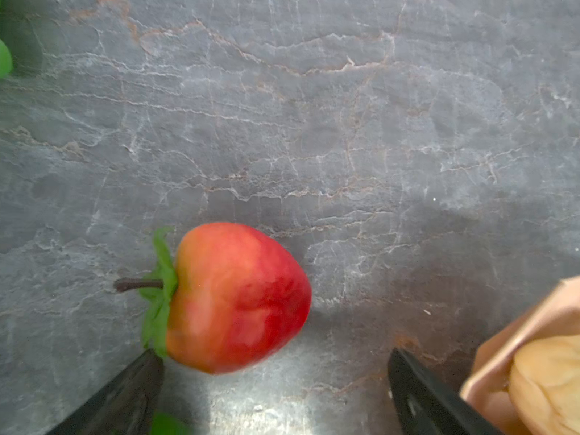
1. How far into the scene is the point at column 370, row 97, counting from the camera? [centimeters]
It's 17.4 centimeters away.
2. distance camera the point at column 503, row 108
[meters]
Roughly 0.206 meters.
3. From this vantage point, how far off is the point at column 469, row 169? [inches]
I'd say 7.4 inches.
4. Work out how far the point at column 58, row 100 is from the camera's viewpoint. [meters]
It's 0.122 meters away.
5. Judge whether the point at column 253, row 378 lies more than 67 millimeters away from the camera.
yes
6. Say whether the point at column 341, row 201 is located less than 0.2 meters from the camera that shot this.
yes
